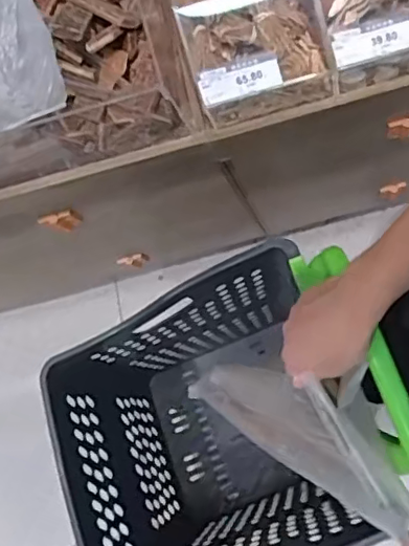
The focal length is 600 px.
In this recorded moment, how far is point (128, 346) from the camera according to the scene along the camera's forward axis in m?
1.039

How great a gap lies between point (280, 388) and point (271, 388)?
16mm

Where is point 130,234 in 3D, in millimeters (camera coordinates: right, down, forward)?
(-146, -81, 1209)

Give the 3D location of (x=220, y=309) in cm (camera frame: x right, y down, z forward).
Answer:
(2.9, 5.8, 103.4)

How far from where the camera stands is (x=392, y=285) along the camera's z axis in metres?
0.489

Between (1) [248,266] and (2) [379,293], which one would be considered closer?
(2) [379,293]

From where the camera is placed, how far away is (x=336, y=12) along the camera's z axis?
686mm

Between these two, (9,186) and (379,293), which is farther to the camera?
(9,186)

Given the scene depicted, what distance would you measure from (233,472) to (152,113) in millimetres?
836

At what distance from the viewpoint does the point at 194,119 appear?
782mm

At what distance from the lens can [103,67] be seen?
76.0 cm

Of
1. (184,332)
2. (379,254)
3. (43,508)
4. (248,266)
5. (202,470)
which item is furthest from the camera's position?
(43,508)

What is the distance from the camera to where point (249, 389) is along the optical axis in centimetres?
74.2

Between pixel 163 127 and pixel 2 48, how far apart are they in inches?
8.16

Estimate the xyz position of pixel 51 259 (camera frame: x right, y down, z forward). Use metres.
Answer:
(-0.303, -0.033, 1.243)

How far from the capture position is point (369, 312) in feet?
1.673

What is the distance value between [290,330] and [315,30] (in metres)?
0.394

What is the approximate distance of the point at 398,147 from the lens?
3.128ft

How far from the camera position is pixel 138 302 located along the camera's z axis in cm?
152.5

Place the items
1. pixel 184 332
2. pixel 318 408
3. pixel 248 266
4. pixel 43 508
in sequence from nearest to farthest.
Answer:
pixel 318 408 → pixel 248 266 → pixel 184 332 → pixel 43 508

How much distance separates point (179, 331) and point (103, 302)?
0.492 meters

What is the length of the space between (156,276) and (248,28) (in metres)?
0.857
